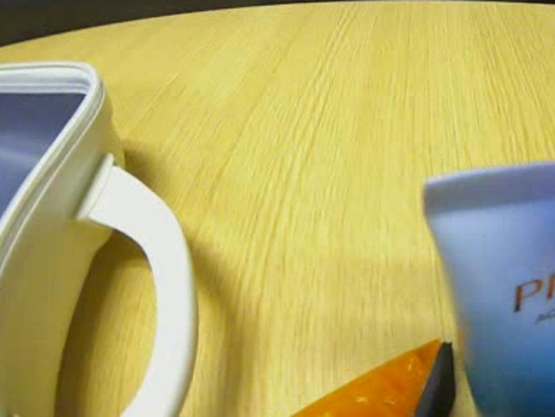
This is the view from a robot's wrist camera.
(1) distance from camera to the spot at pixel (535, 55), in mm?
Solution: ~276 mm.
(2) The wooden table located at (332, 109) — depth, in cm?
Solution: ~27.3 cm.
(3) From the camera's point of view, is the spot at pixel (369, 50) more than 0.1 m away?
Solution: Yep.
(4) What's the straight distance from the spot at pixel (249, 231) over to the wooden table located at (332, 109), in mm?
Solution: ~105 mm.
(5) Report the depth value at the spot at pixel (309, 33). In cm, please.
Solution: ~35.2 cm.
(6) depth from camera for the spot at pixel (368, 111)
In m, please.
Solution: ~0.266 m.
